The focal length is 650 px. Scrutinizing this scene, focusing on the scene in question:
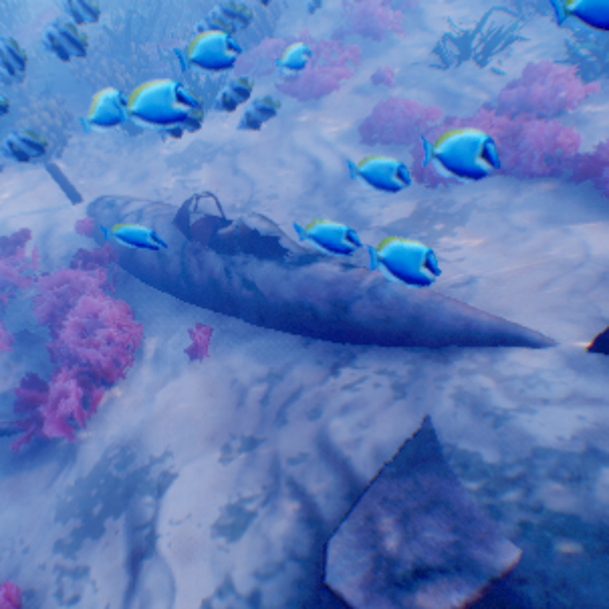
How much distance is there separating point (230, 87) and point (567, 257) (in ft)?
13.0

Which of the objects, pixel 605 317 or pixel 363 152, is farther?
pixel 363 152

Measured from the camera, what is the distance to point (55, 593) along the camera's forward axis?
5397 millimetres

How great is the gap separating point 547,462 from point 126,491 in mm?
3651

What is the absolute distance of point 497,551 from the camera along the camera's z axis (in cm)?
418

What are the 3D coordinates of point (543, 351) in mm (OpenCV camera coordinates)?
(1768, 350, 5483)

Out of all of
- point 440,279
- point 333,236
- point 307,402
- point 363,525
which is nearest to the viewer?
point 363,525

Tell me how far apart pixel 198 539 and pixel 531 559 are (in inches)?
95.0

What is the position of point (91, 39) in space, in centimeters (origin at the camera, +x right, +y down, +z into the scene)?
(-552, -688, 1569)

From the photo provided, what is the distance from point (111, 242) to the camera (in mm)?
10120

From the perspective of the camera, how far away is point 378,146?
11.3 metres

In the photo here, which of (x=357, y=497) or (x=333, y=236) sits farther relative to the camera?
(x=333, y=236)

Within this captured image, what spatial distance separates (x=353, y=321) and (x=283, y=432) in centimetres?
147

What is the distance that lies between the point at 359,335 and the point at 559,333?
183 cm

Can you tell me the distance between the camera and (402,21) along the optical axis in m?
13.9

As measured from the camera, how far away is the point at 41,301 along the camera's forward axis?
900 centimetres

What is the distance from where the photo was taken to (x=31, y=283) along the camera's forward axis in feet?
32.0

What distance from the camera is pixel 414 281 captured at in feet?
17.5

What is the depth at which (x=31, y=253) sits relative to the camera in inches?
408

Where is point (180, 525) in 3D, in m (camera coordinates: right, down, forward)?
(-1.08, 1.85, 5.40)

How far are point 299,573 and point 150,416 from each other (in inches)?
117

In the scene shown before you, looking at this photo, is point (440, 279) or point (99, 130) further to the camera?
point (440, 279)

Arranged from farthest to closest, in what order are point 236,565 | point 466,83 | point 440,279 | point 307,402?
point 466,83 > point 440,279 > point 307,402 > point 236,565
